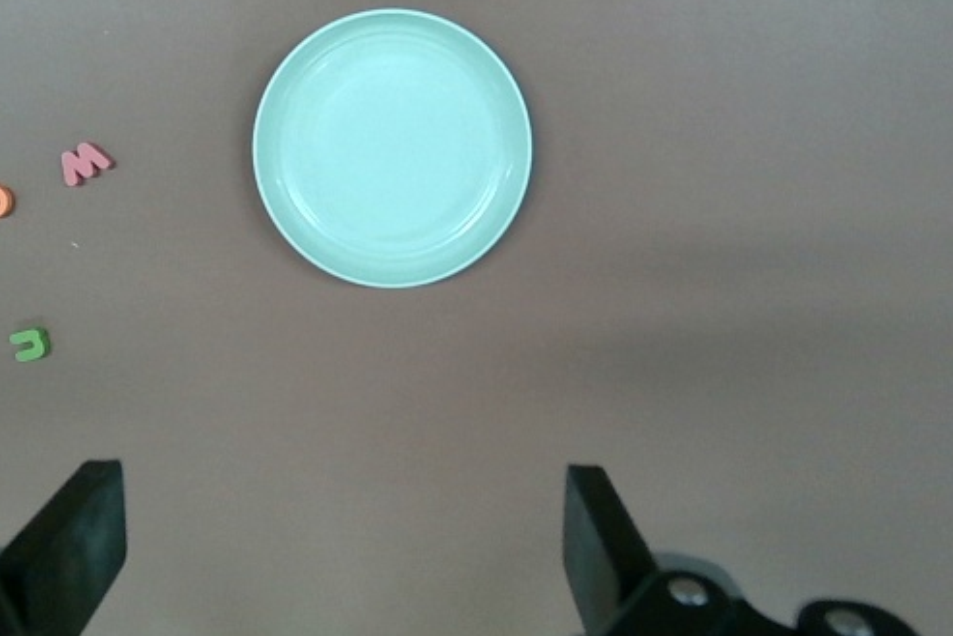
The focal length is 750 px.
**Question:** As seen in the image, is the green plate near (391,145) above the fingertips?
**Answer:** yes

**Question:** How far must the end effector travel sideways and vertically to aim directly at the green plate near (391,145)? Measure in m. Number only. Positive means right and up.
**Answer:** [0.007, 0.061]

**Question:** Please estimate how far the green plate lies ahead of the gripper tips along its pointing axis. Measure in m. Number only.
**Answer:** 0.399

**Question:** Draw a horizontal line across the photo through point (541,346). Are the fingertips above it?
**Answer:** no

